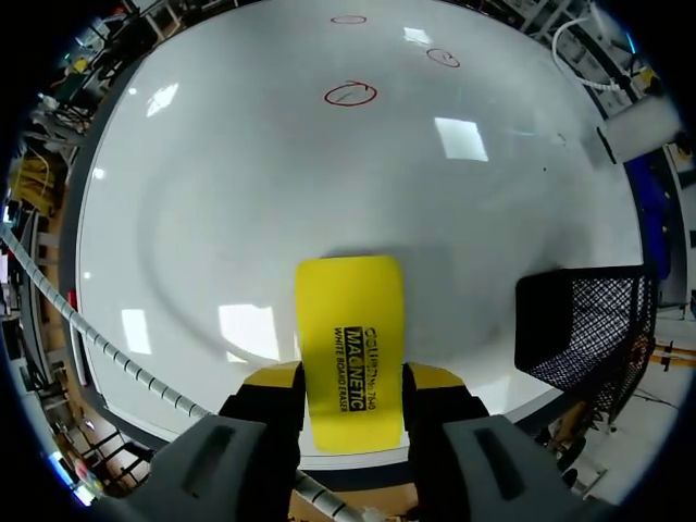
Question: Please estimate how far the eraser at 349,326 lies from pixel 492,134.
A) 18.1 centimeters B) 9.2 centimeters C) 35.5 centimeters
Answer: A

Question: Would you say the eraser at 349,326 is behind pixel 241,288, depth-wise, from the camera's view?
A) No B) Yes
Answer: A

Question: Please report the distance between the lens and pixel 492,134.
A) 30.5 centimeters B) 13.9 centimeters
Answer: B

